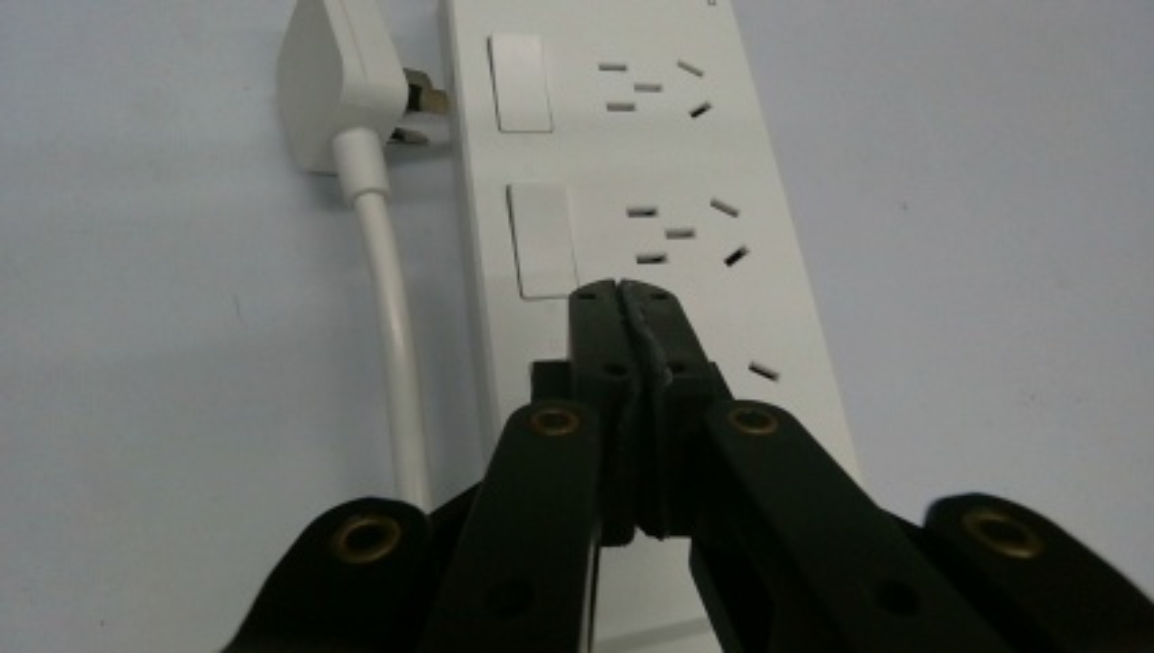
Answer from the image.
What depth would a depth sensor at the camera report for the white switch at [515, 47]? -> Approximately 0.155 m.
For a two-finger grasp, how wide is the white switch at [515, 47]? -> Probably around 0.013 m.
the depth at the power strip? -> It's roughly 0.150 m from the lens.
